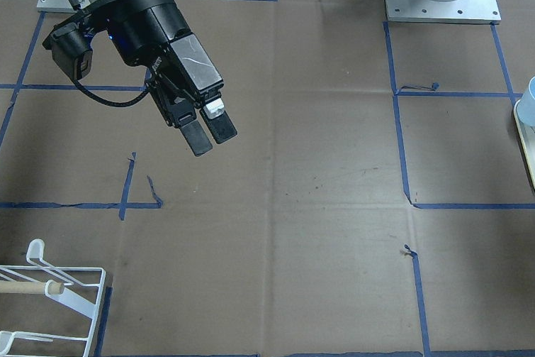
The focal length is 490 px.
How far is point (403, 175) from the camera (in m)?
0.90
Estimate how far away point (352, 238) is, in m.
0.83
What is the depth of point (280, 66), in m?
1.00
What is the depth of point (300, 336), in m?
0.75
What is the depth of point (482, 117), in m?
0.97
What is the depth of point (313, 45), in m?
1.04
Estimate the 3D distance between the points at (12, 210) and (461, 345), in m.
0.76
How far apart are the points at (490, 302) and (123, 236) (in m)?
0.61
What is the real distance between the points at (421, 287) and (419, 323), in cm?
5.8
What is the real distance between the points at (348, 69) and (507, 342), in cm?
56.2
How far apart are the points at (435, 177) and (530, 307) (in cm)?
25.9
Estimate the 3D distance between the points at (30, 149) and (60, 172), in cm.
7.7
